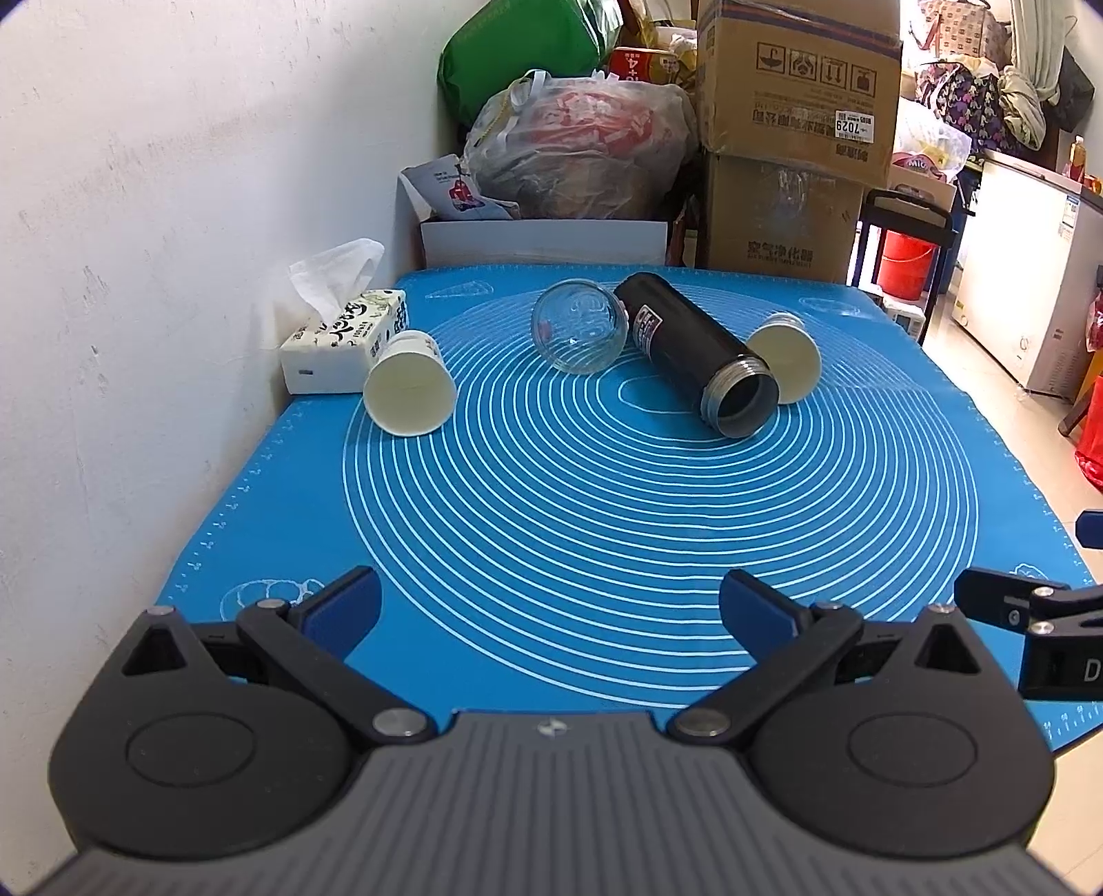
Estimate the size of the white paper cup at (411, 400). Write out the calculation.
Physical span ≈ 7.4 cm
Edge pixels: (387, 344), (426, 433)
Span in pixels = sqrt((426 - 387)^2 + (433 - 344)^2) = 97 px
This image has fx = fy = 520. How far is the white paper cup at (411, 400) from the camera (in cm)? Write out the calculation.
Depth = focal length * physical span / span in pixels = 520 * 7.4 / 97 = 39.7 cm
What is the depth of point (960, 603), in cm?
13.8
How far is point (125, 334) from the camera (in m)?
0.24
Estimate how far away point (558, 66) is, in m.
0.66
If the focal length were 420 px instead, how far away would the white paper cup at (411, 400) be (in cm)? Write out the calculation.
Depth = focal length * physical span / span in pixels = 420 * 7.4 / 97 = 32.0 cm
